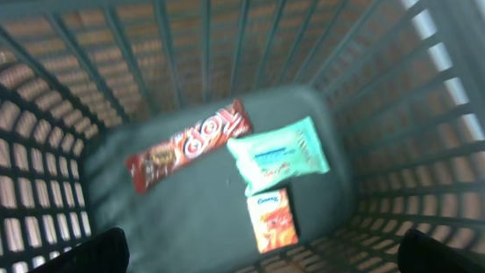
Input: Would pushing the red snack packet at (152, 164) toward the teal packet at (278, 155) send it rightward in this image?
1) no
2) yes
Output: 2
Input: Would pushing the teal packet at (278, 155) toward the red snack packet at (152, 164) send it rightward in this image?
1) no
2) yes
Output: 1
